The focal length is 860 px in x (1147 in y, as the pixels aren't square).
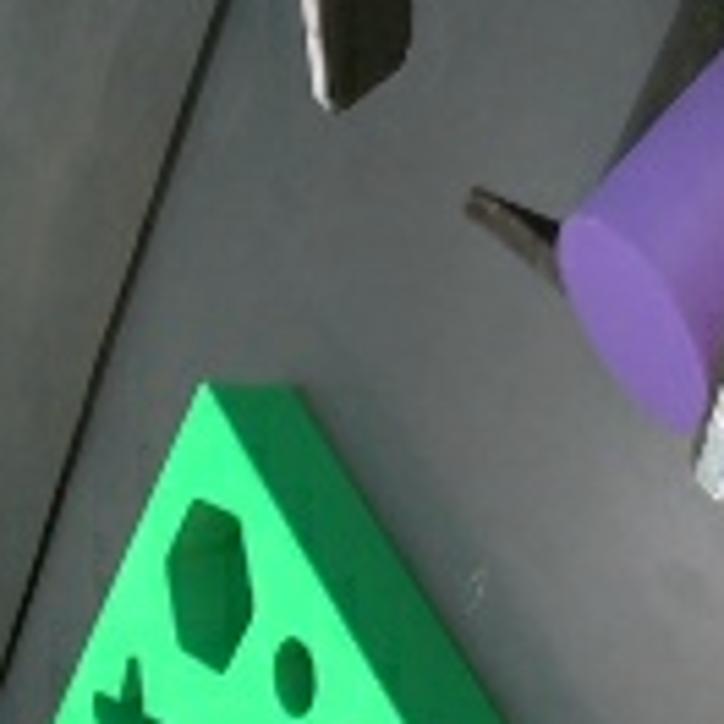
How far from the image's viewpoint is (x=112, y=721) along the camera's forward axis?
399mm

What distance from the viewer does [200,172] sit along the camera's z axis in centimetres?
43.7

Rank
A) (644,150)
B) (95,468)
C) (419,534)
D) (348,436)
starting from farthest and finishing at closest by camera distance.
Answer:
(95,468), (348,436), (419,534), (644,150)

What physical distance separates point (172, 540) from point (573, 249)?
218 mm

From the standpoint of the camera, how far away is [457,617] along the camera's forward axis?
1.088ft

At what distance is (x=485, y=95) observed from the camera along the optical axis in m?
0.331

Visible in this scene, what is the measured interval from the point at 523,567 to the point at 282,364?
13.8 cm

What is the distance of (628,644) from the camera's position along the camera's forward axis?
0.286m

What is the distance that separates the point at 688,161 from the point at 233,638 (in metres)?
0.257

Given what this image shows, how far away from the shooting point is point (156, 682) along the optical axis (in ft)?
1.209

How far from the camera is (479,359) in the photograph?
1.078 feet

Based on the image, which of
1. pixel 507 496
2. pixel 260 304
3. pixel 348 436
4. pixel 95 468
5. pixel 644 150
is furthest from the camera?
pixel 95 468

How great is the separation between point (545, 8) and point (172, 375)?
0.232 meters

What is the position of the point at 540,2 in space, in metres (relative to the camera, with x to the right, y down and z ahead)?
(0.066, -0.100, 0.317)

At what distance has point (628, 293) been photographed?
193 millimetres

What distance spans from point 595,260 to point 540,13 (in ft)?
0.465

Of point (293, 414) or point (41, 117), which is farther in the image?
point (41, 117)

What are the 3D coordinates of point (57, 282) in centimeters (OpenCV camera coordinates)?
(-15.3, -3.0, 46.0)

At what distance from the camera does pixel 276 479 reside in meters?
0.338

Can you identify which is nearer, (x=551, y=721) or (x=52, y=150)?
(x=551, y=721)

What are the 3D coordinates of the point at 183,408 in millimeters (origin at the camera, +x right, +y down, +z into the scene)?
(-87, 18, 439)

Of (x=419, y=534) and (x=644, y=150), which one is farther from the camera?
(x=419, y=534)

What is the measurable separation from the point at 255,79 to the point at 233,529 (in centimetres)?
15.7
